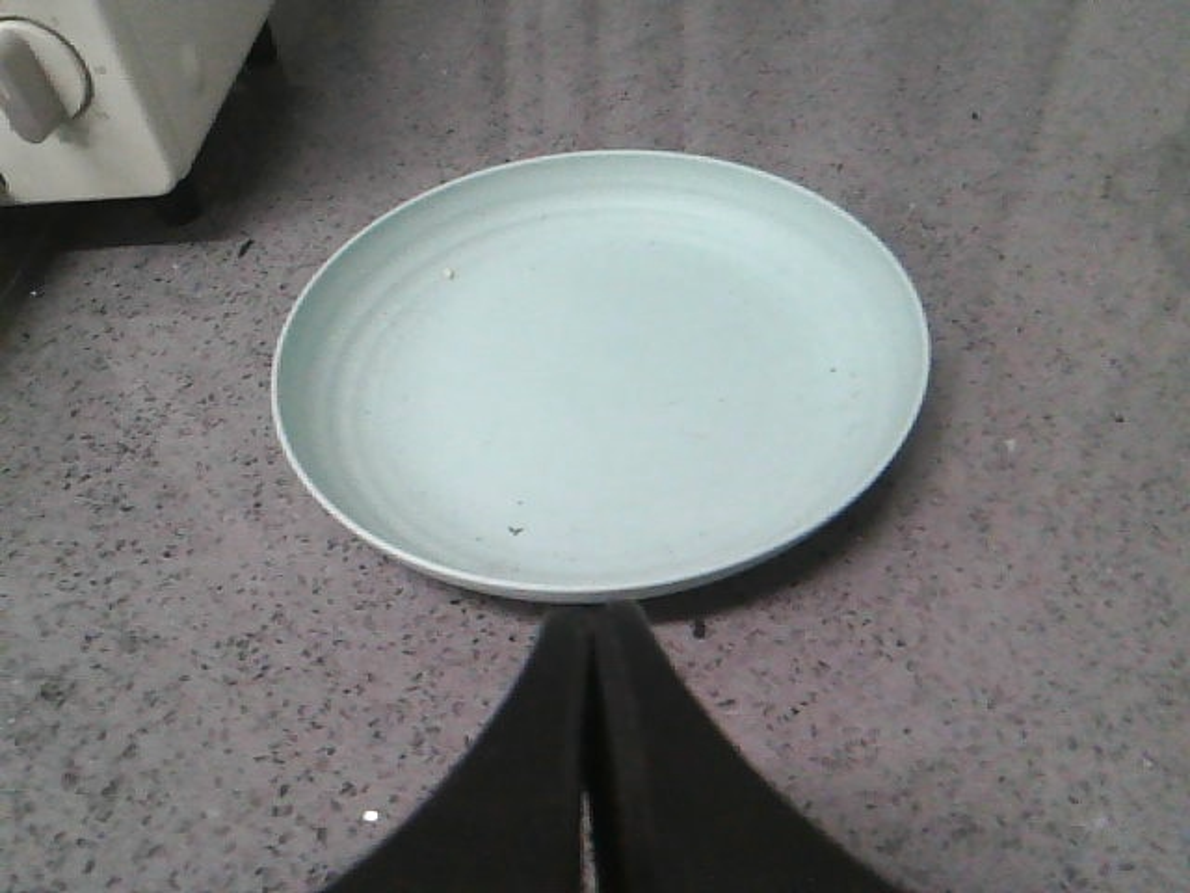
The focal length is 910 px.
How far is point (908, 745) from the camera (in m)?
0.216
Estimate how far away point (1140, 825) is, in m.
0.201
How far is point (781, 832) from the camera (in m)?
0.068
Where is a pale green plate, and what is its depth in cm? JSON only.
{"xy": [588, 376], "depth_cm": 30.3}
